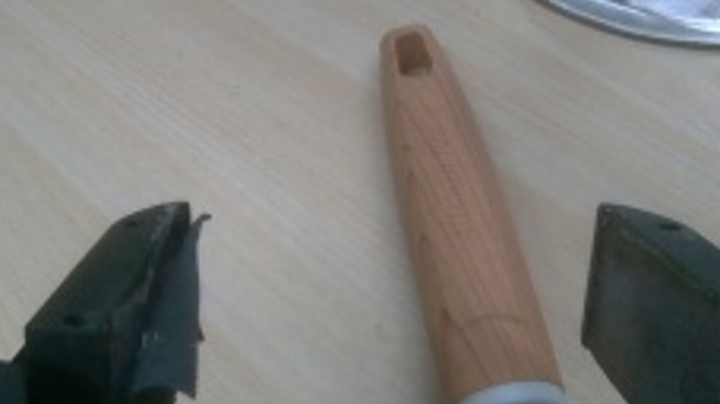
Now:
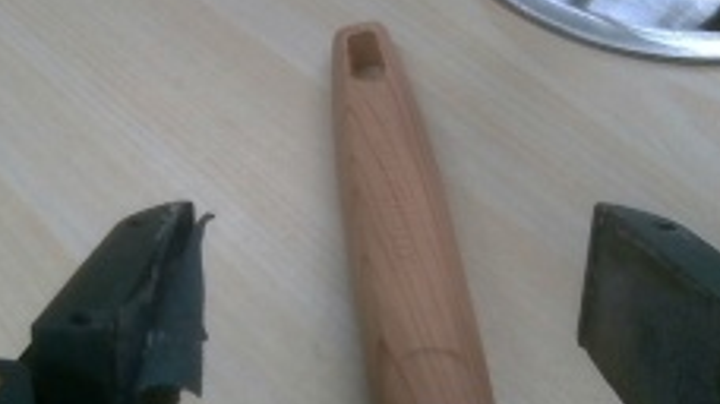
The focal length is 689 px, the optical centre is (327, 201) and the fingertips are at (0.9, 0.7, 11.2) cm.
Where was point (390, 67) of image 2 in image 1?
[436, 65]
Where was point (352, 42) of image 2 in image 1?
[399, 44]
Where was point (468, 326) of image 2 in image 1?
[528, 295]
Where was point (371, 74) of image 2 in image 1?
[418, 73]
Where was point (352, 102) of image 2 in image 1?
[402, 97]
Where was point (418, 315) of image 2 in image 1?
[479, 285]
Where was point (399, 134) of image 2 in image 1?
[450, 123]
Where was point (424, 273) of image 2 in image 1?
[482, 246]
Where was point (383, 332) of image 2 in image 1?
[445, 303]
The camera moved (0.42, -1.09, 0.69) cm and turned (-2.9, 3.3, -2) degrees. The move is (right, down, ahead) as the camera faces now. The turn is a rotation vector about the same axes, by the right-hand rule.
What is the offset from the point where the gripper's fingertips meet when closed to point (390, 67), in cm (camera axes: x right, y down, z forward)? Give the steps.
In image 1: (436, 65)
Lens distortion: small
Without the rotation = (436, 65) rotated by (2.9, -3.3, 2) degrees = (402, 33)
Parallax in y = 33 - 67 = -34 px
Pixels from centre = 33 - 201 = -168 px
Depth = (focal length * move down - pixels from centre * move ahead) / parallax = (689 * (-1.09) - (-168) * 0.69) / (-34) = (-751.01 - (-115.92)) / (-34) = -635.09 / (-34) = 18.7 cm
Right of the camera = (x - centre x) * depth / focal length = (390 - 327) * 18.7 / 689 = 1.7 cm
Down from the camera = (y - centre y) * depth / focal length = (67 - 201) * 18.7 / 689 = -3.6 cm
From the fingertips = (right, down, depth) - fingertips = (1.7, -3.6, 18.7) - (0.9, 0.7, 11.2) = (0.8, -4.3, 7.5) cm
If I closed now, would that point be between the fingertips? no
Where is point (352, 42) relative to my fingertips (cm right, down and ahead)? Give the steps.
In image 1: (399, 44)
Lens distortion: small
Without the rotation = (399, 44) rotated by (2.9, -3.3, 2) degrees = (366, 10)
Parallax in y = 10 - 42 = -32 px
Pixels from centre = 10 - 201 = -191 px
Depth = (focal length * move down - pixels from centre * move ahead) / parallax = (689 * (-1.09) - (-191) * 0.69) / (-32) = (-751.01 - (-131.79)) / (-32) = -619.22 / (-32) = 19.4 cm
Right of the camera = (x - centre x) * depth / focal length = (352 - 327) * 19.4 / 689 = 0.7 cm
Down from the camera = (y - centre y) * depth / focal length = (42 - 201) * 19.4 / 689 = -4.5 cm
From the fingertips = (right, down, depth) - fingertips = (0.7, -4.5, 19.4) - (0.9, 0.7, 11.2) = (-0.2, -5.2, 8.2) cm
If I closed now, would that point be between the fingertips? no
